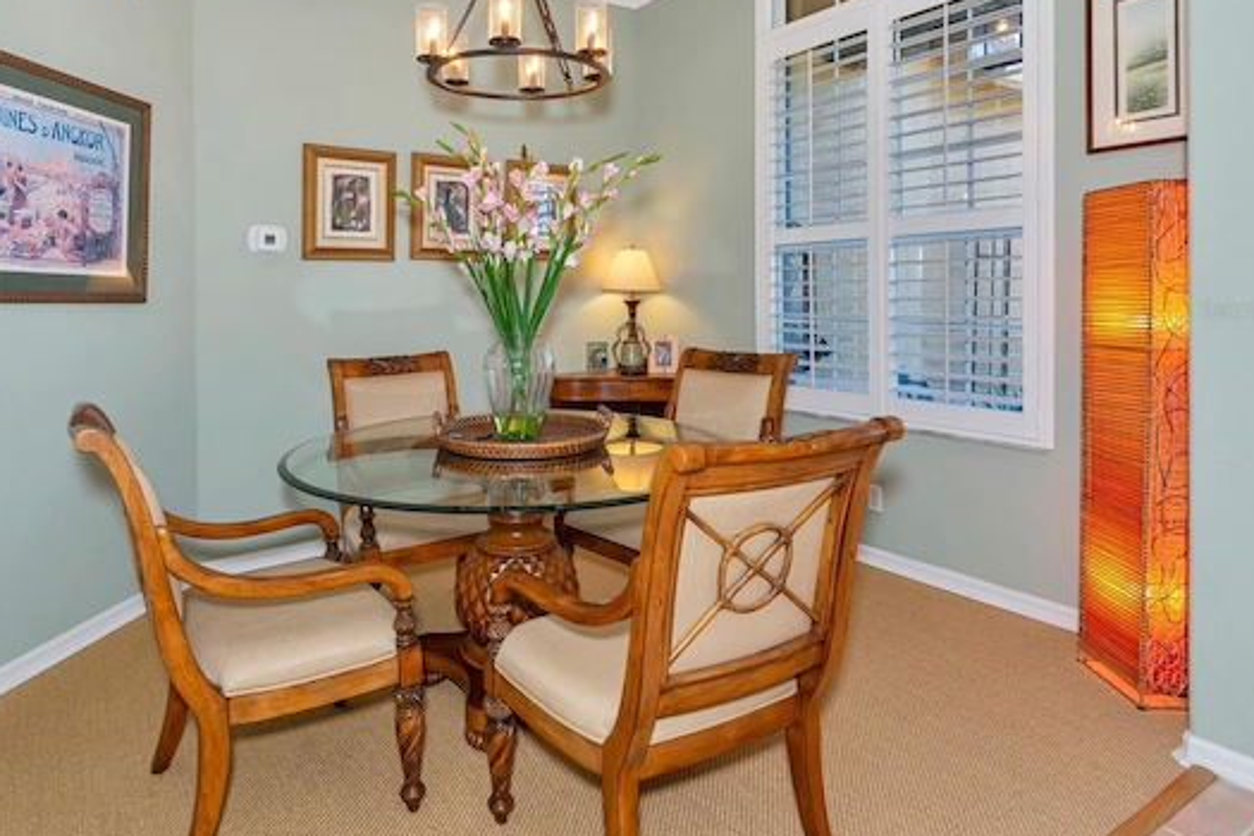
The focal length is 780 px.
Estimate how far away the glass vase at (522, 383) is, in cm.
231.4
